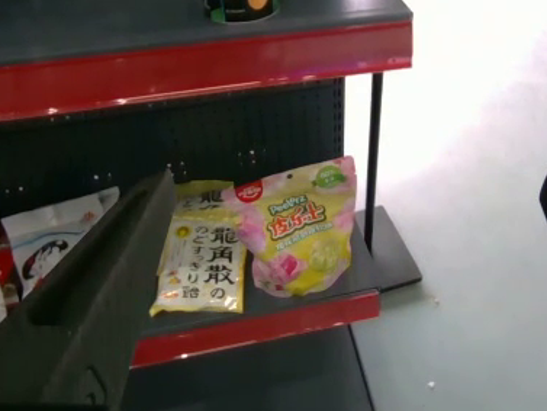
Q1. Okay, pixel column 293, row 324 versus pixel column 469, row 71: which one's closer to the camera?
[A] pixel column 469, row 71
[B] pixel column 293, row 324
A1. B

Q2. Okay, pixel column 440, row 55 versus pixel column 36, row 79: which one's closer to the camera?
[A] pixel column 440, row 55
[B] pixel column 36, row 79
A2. B

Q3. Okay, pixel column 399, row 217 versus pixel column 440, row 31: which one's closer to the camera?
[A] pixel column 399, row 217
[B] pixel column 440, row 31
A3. A

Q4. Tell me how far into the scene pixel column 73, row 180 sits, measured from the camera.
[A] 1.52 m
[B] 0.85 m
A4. B

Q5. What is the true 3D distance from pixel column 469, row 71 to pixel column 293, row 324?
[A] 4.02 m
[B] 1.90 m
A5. B

